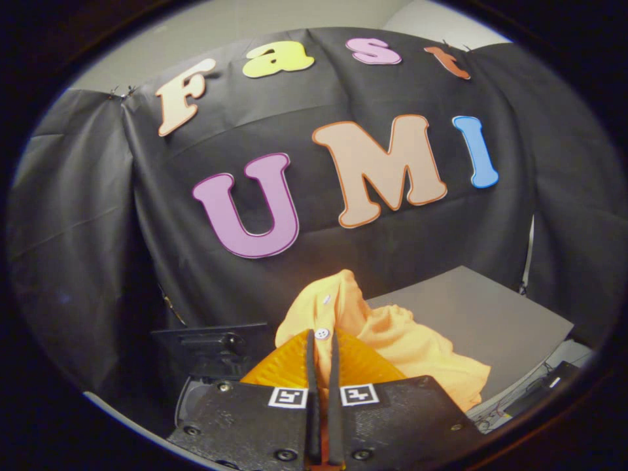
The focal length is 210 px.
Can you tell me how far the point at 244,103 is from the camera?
1.554 feet

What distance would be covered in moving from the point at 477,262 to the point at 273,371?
2.499 feet

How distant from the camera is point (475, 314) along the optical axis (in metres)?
0.220

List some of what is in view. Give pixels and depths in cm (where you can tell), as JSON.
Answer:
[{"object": "flat grey panel", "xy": [477, 314], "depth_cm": 22.0}, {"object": "orange garment", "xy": [385, 333]}, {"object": "black cloth wall", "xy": [97, 229]}, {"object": "white button", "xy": [322, 333]}]

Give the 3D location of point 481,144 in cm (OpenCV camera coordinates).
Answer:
(52.8, -34.8, 46.7)

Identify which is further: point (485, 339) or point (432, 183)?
point (432, 183)

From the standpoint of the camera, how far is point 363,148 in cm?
47.4

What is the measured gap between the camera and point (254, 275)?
2.042 feet

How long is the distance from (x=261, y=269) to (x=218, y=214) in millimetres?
222

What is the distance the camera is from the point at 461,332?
0.201 metres

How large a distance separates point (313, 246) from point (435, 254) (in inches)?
14.44

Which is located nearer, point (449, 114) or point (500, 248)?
point (449, 114)

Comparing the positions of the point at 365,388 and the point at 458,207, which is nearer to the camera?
the point at 365,388

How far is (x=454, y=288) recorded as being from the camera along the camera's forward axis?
311 millimetres

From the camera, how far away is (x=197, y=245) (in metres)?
0.610

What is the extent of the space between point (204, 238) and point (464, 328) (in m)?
0.683

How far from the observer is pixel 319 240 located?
573 millimetres

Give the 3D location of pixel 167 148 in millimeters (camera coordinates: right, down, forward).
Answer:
(-473, -324, 510)
